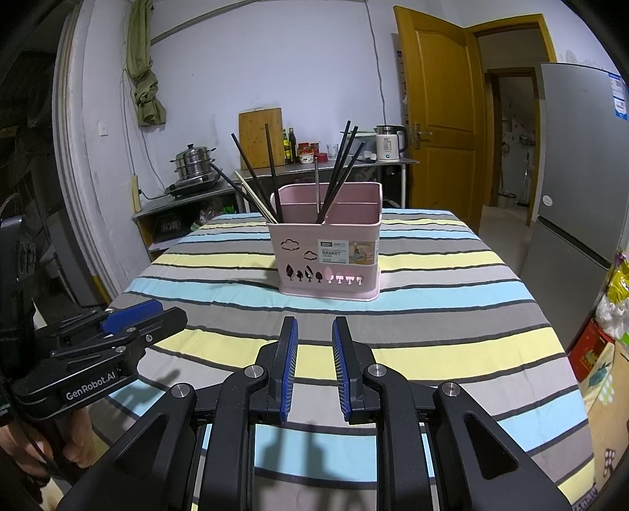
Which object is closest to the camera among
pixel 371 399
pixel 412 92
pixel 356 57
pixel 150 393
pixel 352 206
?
pixel 371 399

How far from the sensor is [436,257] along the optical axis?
15.09 inches

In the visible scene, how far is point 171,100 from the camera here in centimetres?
125.8

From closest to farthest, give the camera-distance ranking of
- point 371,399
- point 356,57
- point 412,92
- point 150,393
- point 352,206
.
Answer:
point 371,399, point 150,393, point 352,206, point 412,92, point 356,57

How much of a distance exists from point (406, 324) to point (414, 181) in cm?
153.7

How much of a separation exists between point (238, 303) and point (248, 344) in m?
0.083

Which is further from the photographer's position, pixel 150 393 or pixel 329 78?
pixel 329 78

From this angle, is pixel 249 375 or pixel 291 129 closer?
pixel 249 375

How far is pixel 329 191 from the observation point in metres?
0.266

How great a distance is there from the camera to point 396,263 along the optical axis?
0.388 m

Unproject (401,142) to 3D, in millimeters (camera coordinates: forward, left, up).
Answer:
(1307, -552, 762)

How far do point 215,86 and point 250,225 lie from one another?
146.3cm

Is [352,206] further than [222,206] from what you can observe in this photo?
No

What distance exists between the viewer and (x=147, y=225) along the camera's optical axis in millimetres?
1288

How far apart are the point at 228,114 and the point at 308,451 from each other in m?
1.862

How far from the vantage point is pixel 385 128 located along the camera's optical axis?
1.260 meters

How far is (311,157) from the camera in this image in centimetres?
154.5

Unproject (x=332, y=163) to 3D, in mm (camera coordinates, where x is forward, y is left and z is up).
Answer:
(1443, -123, 635)

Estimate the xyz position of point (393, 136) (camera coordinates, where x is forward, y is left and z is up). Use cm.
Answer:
(125.9, -48.4, 76.4)

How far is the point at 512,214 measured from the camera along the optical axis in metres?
2.343

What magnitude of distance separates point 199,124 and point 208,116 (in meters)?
0.090

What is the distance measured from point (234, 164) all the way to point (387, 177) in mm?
1149

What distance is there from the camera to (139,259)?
4.081 feet
